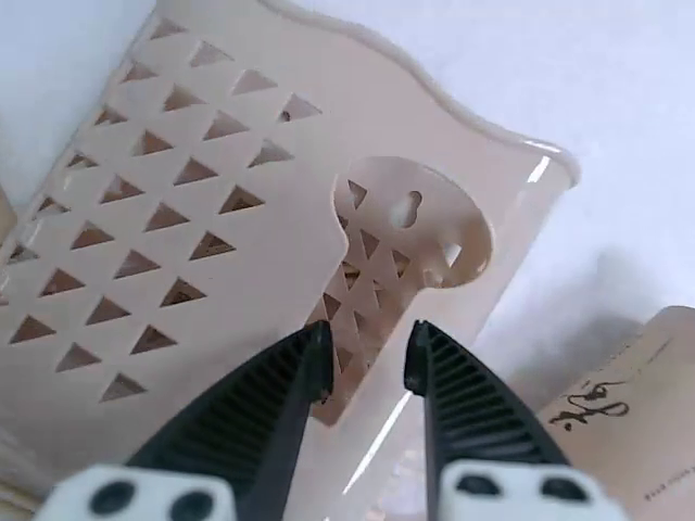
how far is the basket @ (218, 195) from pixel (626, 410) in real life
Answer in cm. 15.8 centimetres
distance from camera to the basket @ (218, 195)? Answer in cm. 17.1 centimetres
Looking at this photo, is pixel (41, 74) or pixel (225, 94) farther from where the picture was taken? pixel (41, 74)
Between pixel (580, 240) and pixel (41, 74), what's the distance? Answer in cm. 25.4 centimetres
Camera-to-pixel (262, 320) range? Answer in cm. 16.0 centimetres
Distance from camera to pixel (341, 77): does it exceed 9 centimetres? yes
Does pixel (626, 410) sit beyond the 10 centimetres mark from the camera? yes
